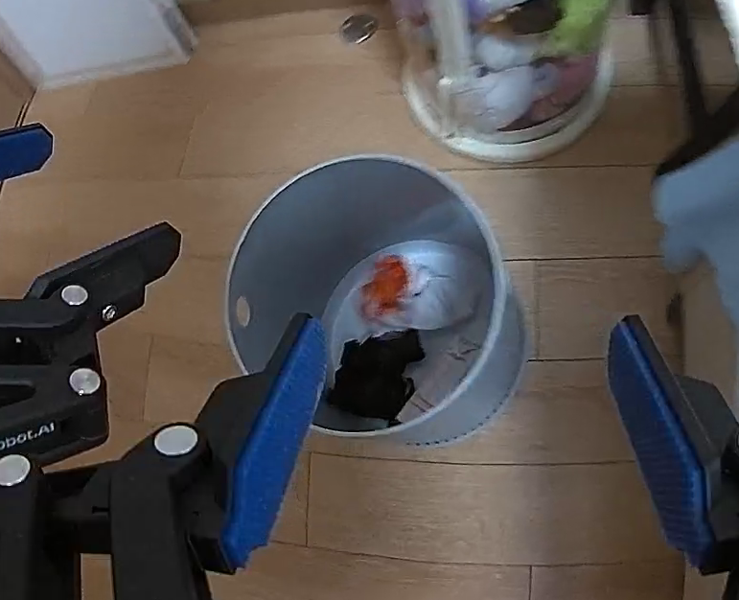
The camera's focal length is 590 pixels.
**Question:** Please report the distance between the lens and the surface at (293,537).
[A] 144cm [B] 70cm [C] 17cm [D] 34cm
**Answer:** B

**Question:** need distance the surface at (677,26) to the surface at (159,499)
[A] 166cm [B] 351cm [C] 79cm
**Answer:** C

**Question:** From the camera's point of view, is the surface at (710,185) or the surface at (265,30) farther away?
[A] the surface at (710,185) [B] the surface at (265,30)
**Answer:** B

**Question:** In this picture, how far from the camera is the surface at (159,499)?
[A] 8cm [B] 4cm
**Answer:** A

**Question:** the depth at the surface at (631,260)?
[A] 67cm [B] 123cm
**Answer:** A

